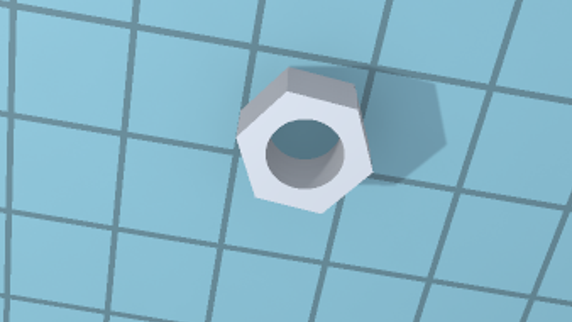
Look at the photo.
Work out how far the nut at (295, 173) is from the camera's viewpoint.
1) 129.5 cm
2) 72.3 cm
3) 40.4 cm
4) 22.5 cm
4
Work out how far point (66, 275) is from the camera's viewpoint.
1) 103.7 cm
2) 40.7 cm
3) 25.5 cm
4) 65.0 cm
3
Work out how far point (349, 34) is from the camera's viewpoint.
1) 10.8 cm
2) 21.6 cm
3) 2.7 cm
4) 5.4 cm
2
